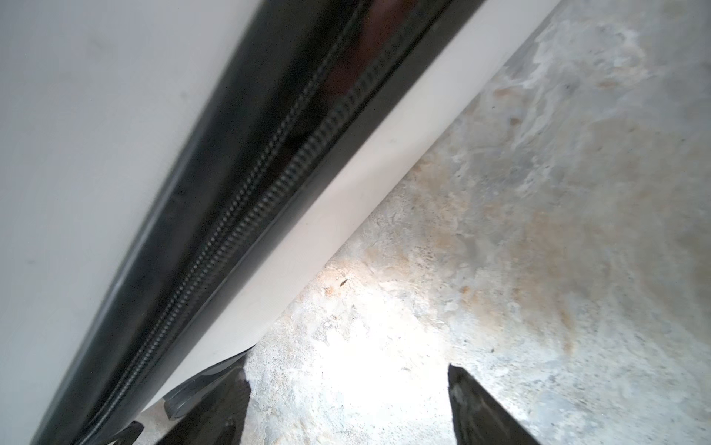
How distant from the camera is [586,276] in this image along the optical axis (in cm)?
12.9

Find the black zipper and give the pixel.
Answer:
[269, 184]

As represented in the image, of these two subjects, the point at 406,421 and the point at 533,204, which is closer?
the point at 533,204

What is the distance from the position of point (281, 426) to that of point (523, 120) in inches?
10.54

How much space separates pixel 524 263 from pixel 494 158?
59 millimetres

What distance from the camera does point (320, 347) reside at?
0.194m

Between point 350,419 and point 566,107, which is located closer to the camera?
point 566,107

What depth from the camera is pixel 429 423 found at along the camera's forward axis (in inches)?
6.35

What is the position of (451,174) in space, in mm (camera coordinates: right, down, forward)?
(68, -38, 155)

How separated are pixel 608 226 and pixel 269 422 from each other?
265mm

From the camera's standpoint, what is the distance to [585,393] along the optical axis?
0.424 ft

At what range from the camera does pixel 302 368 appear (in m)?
0.201

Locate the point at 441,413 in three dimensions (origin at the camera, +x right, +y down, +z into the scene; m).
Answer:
(0.063, 0.103, 0.158)

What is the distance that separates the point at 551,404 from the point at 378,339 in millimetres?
99

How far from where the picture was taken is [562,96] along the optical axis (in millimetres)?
132

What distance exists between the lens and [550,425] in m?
0.135

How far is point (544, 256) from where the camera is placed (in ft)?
0.446
